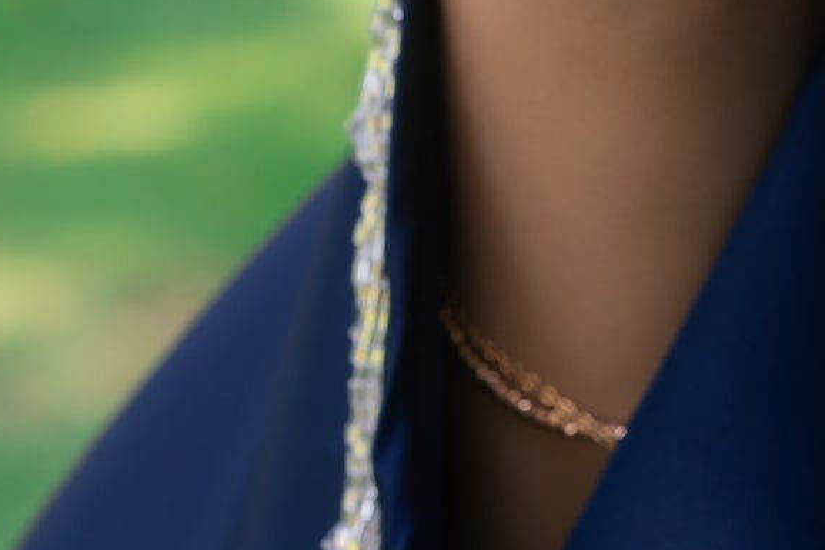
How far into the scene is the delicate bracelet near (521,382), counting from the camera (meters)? Around 0.455 metres.
